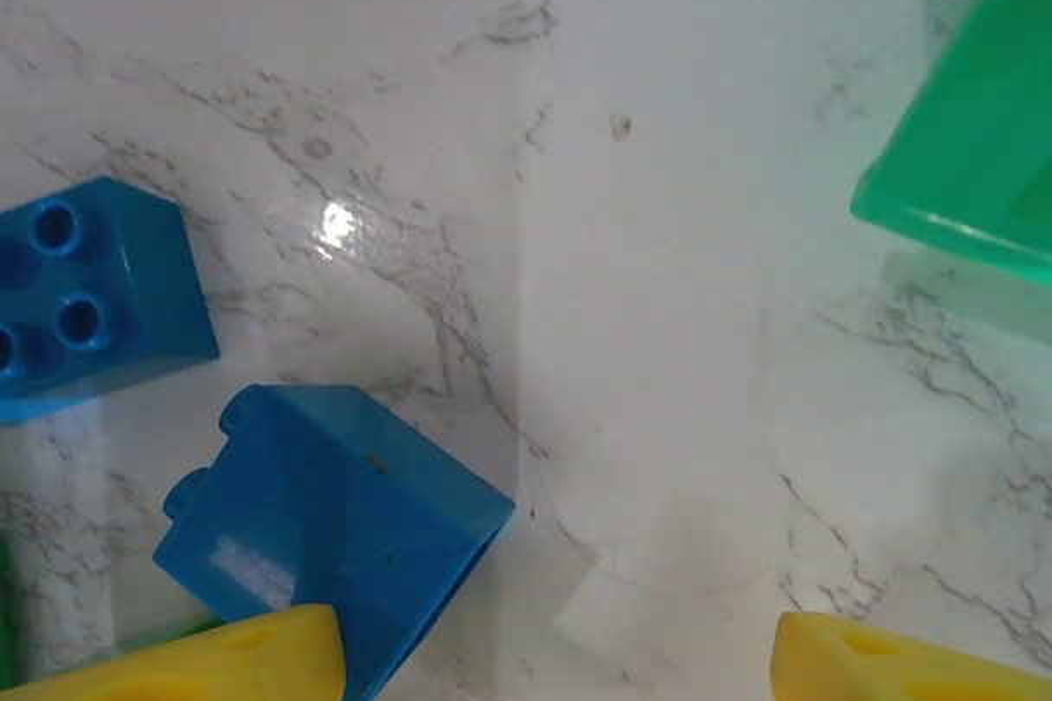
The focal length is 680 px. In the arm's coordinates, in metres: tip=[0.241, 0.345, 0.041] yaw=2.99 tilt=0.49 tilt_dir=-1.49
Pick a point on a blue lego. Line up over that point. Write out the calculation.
Blue lego: pixel (324, 502)
Going straight down, the gripper lands at: (578, 591)
Gap right in the image ≈ -0.032 m
Gap up in the image ≈ 0.019 m
Image right, in the arm's axes = (cos(yaw), sin(yaw)) = (cos(2.99), sin(2.99)) = (-0.989, 0.151)
Image up, in the arm's axes = (-sin(yaw), cos(yaw)) = (-0.151, -0.989)
Move = gap right × image right + gap up × image up = -0.032 × (-0.989, 0.151) + 0.019 × (-0.151, -0.989) = (0.029, -0.024) m
Goal = tip + move = (0.241, 0.345) + (0.029, -0.024) = (0.270, 0.321) m
Distance to move = √(0.029² + (-0.024)²) = 0.038 m
Lined up already (within 0.02 m)? 0.038 ≥ 0.02, so no
